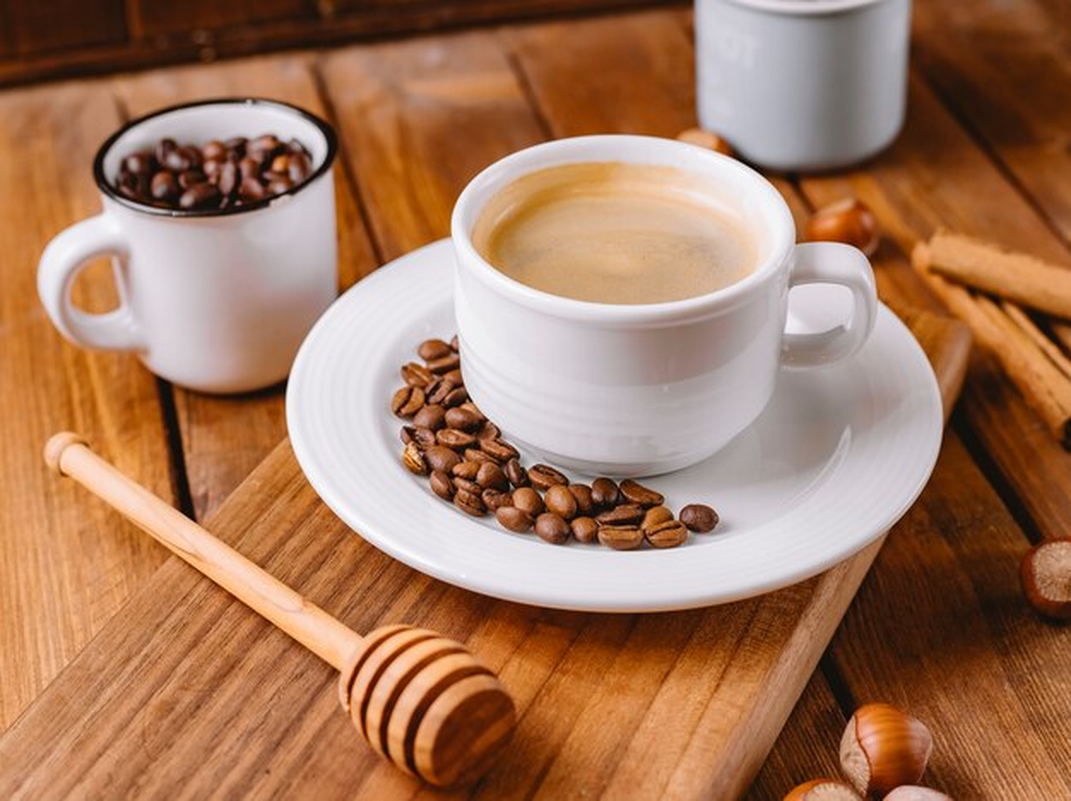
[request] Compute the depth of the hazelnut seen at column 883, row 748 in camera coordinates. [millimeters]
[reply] It's roughly 470mm from the lens.
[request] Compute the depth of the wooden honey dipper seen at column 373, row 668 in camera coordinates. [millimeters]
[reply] It's roughly 451mm from the lens.
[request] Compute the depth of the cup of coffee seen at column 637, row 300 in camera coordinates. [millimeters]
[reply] It's roughly 510mm from the lens.
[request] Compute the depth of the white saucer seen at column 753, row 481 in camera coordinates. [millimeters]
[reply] It's roughly 514mm from the lens.
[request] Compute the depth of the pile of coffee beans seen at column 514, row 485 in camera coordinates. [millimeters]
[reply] It's roughly 510mm from the lens.
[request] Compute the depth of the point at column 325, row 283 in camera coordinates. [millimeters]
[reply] It's roughly 593mm from the lens.
